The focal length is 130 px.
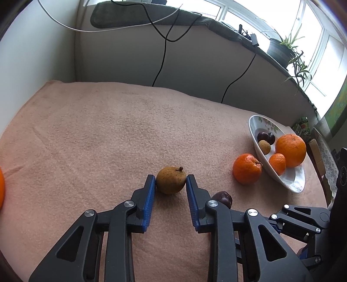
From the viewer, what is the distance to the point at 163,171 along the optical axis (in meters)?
0.119

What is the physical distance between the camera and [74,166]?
0.111 m

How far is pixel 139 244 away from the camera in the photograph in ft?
0.284

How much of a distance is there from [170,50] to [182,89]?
135mm

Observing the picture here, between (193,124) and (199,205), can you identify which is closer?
(199,205)

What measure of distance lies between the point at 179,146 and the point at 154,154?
3.4cm

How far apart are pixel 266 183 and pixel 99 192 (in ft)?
0.746

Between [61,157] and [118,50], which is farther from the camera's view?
[118,50]

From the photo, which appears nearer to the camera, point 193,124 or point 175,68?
point 193,124

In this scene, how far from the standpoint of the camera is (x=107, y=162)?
12.6 centimetres

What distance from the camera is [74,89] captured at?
0.613ft

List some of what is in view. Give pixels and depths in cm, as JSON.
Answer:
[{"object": "round brown stemmed fruit", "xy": [171, 179], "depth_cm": 11.3}]

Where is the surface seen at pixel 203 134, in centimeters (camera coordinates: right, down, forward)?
(4.8, -1.4, 19.4)

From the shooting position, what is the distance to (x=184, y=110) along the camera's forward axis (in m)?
0.219

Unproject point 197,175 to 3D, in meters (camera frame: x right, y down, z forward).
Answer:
(0.030, 0.035, 0.148)

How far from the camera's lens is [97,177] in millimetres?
113

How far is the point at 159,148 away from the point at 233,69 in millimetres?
376

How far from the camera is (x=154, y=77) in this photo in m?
0.353
